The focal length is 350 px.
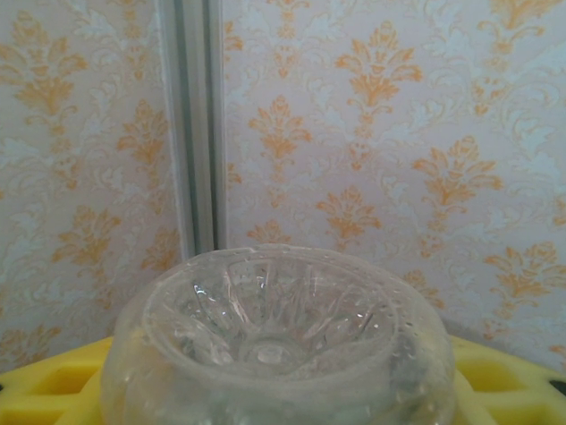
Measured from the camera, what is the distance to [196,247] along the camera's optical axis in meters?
0.38

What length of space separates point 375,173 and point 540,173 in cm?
10.8

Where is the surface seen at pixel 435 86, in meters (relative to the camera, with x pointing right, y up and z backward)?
(0.101, 0.084, -0.234)

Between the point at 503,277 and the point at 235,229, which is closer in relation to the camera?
the point at 503,277

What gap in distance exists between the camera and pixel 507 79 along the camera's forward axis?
0.21 m

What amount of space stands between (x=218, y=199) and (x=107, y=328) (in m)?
0.16

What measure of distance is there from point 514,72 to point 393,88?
7.1 centimetres

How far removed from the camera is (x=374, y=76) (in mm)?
249

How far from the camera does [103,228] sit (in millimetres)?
278

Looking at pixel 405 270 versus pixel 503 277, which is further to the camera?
pixel 405 270

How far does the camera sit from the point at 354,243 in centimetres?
32.5

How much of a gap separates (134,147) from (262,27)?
0.451ft

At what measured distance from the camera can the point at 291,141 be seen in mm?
304

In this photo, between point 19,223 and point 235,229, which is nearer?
point 19,223

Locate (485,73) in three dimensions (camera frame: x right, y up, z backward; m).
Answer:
(0.126, 0.086, -0.218)

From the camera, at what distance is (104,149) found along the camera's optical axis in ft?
0.84

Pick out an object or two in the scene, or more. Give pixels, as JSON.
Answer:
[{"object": "clear bottle", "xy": [274, 333]}]

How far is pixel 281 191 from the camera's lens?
335mm
